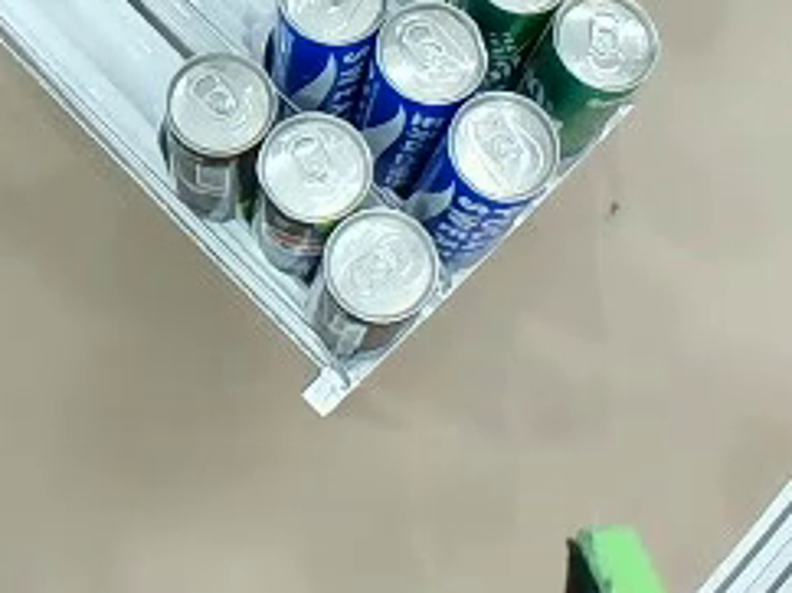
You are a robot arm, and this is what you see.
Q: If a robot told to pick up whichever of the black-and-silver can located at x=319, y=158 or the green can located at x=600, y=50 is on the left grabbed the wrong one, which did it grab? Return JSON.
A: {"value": "the green can"}
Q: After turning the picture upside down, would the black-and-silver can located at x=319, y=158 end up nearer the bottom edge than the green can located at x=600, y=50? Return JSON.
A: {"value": "no"}
